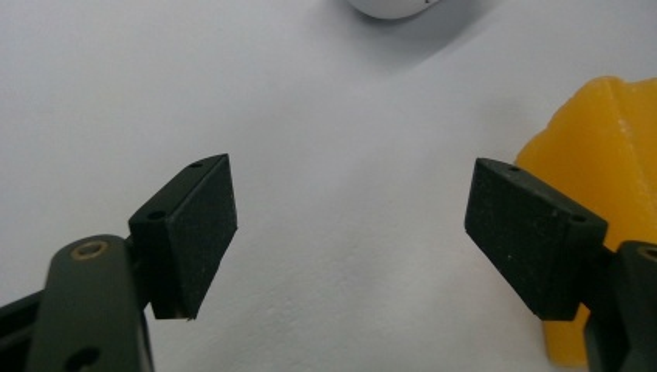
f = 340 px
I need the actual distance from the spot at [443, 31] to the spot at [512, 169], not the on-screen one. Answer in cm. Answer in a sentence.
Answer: The 3D distance between the spot at [443, 31] and the spot at [512, 169] comes to 18.4 cm.
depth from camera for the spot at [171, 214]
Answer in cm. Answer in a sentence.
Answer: The spot at [171, 214] is at a depth of 7.2 cm.
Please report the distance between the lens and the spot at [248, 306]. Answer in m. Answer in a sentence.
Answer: The spot at [248, 306] sits 0.160 m from the camera.
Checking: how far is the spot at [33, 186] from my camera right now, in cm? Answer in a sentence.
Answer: The spot at [33, 186] is at a depth of 18.7 cm.
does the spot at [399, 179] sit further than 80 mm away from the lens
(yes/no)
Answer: yes
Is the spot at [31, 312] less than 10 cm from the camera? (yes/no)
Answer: yes
